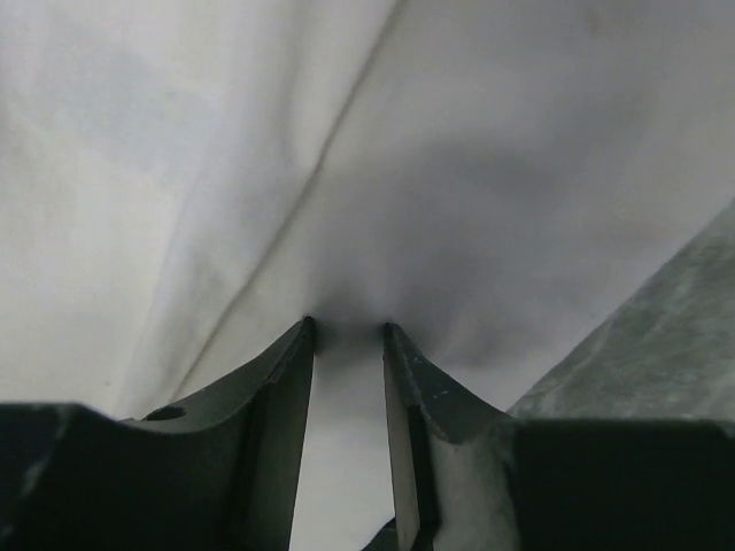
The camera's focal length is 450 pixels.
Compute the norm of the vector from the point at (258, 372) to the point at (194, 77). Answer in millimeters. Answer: 73 mm
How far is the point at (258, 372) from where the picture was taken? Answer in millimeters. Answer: 98 mm
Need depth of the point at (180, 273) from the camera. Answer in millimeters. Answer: 137 mm
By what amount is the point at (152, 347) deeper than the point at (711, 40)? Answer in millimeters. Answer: 47 mm
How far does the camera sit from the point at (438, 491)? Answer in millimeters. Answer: 54 mm
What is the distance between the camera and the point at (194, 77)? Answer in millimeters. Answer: 109 mm
